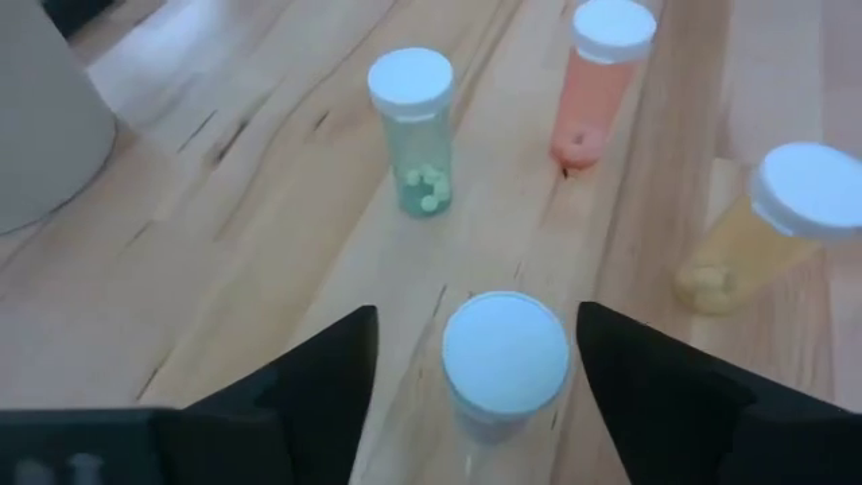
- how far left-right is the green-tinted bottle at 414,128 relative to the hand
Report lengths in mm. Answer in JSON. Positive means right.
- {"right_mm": -17}
